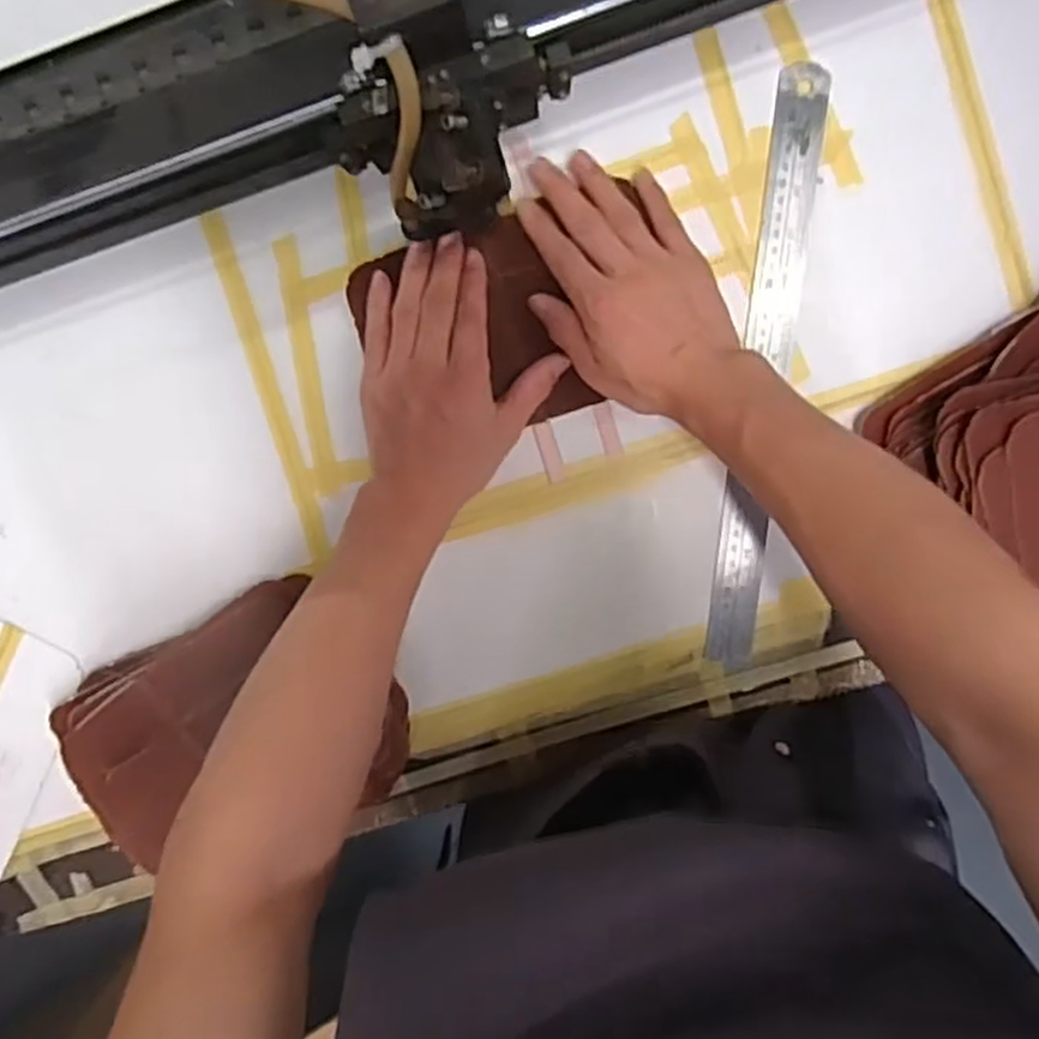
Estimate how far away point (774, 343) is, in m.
0.546
